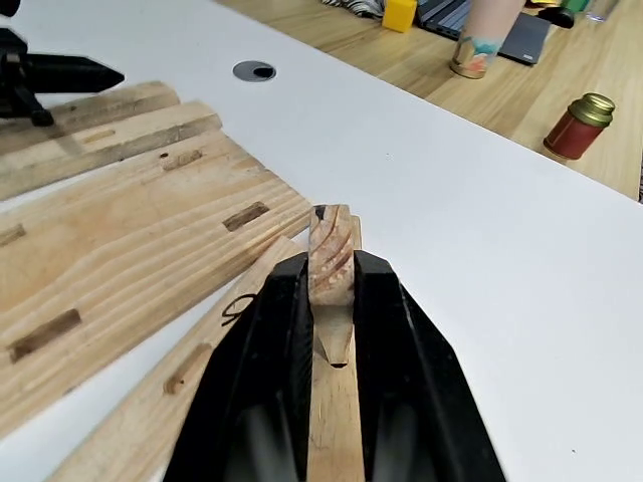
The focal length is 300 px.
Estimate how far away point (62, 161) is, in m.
0.266
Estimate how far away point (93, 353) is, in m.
0.182
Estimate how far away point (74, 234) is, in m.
0.227
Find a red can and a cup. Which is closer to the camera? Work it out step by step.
Red can: at (574, 125), depth ≈ 39.0 cm
Cup: at (473, 51), depth ≈ 48.4 cm
Compare the depths: 39.0 < 48.4
Answer: red can
